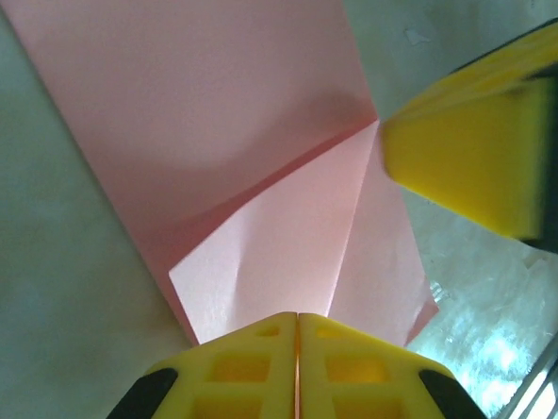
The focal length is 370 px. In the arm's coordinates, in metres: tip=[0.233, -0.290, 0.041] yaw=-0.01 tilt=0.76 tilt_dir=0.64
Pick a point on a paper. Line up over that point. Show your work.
Paper: at (208, 89)
Spot straight below the gripper: (245, 303)
Offset right in the image ≈ -0.013 m
Offset up in the image ≈ 0.064 m
Image right, in the arm's axes = (cos(yaw), sin(yaw)) = (cos(-0.01), sin(-0.01)) = (1.000, -0.010)
Image up, in the arm's axes = (-sin(yaw), cos(yaw)) = (0.010, 1.000)
Move = offset right · image right + offset up · image up = -0.013 · (1.000, -0.010) + 0.064 · (0.010, 1.000) = (-0.012, 0.064) m
Target = tip + move = (0.233, -0.290) + (-0.012, 0.064) = (0.221, -0.226) m
Distance to move = √((-0.012)² + 0.064²) = 0.065 m
Lined up already (within 0.02 m)? 0.065 ≥ 0.02, so no
